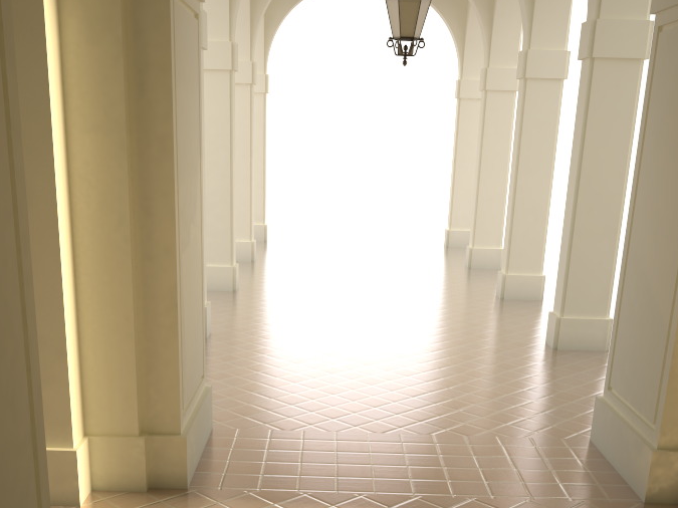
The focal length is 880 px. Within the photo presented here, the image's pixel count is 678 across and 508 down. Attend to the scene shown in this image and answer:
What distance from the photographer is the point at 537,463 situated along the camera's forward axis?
7.35 metres

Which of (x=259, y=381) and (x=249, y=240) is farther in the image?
(x=249, y=240)

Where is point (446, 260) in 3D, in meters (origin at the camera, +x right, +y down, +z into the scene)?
(2.44, 0.17, 20.50)

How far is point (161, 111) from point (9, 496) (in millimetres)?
3763

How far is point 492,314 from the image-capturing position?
46.2 feet

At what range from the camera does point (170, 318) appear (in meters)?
6.39

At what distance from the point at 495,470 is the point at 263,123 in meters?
16.7

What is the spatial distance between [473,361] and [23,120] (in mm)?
6624

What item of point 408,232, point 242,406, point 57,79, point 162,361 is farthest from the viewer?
point 408,232

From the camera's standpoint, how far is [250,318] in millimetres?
13142

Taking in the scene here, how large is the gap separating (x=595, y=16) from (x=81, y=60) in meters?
7.19

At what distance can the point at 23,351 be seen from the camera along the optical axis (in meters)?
3.09

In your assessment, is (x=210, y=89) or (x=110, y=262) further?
(x=210, y=89)

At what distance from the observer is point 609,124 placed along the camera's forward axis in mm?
11427

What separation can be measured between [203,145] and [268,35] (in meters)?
11.5

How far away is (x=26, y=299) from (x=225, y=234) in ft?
40.3

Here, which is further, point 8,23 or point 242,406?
point 242,406

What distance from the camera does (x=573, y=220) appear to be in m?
11.6

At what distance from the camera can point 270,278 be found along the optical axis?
17053mm

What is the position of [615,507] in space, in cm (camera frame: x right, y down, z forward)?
(209, 188, 644)

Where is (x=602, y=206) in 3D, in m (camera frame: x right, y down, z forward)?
(3.31, -0.57, 11.54)

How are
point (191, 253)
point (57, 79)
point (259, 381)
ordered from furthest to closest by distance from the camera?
1. point (259, 381)
2. point (191, 253)
3. point (57, 79)

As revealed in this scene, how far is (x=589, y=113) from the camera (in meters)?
11.4
